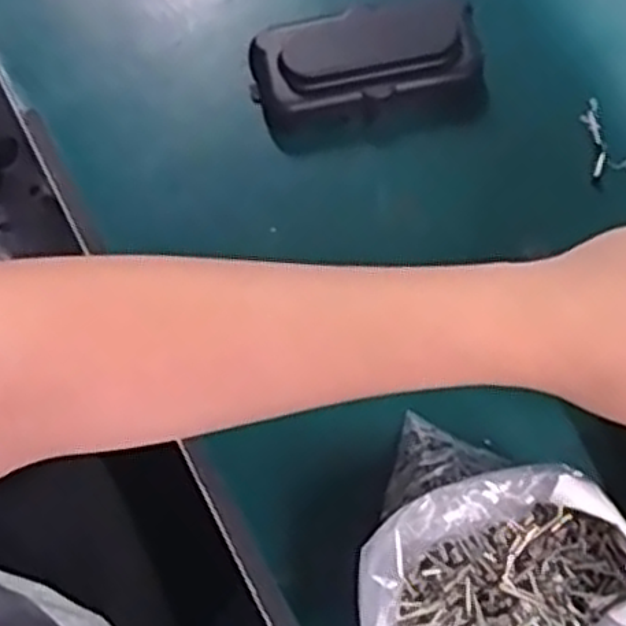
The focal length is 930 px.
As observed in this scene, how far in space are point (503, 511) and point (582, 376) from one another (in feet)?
0.211

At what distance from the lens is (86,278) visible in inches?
13.24

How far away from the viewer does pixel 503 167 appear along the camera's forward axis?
45.0 cm

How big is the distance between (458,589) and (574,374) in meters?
0.097

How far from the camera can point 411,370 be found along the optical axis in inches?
13.61

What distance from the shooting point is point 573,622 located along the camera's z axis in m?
0.360

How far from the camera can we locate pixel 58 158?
45.2 centimetres

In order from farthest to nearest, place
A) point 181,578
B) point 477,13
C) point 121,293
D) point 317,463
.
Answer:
1. point 181,578
2. point 477,13
3. point 317,463
4. point 121,293

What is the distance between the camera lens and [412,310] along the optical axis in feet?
1.116

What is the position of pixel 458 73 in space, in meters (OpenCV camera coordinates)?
(0.068, -0.113, 0.446)

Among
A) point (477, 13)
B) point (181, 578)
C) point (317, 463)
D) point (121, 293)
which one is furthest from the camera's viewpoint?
point (181, 578)

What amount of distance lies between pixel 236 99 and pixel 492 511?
9.16 inches

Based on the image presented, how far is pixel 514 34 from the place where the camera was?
0.465m

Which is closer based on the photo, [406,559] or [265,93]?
[406,559]

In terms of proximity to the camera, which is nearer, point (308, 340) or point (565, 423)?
point (308, 340)

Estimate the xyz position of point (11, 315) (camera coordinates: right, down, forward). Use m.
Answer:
(-0.105, 0.001, 0.322)

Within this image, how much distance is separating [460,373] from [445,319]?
2.1 cm

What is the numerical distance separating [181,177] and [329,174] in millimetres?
71

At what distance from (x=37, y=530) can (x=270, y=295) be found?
360mm

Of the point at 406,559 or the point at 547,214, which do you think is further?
the point at 547,214

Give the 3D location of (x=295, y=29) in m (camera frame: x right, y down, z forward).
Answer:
(-0.008, -0.132, 0.441)

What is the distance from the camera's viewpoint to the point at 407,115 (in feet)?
1.458

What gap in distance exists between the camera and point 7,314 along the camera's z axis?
32.2 cm
